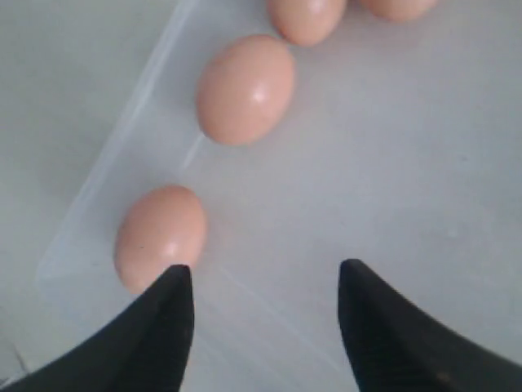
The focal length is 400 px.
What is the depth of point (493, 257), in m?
0.18
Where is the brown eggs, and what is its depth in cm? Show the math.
Location: (245, 89)
Edge pixels: (245, 37), (245, 143)
Span in pixels = 143 - 37 = 106 px
True span ≈ 5.1 cm
Distance from the camera = focal length · true span / span in pixels = 400 · 5.1 / 106 = 19.2 cm
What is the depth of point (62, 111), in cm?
27.8
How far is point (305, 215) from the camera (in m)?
0.21
